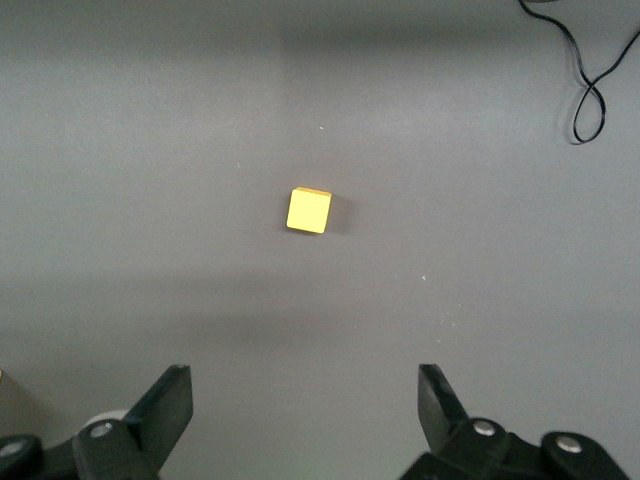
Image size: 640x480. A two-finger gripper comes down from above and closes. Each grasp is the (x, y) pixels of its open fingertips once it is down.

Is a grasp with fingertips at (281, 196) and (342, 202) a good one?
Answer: Yes

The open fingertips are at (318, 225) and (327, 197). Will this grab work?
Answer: No

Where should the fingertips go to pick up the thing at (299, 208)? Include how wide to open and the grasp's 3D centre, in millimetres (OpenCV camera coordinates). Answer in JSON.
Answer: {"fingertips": [[285, 203], [335, 214]], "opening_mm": 70, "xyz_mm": [-16, -44, 530]}

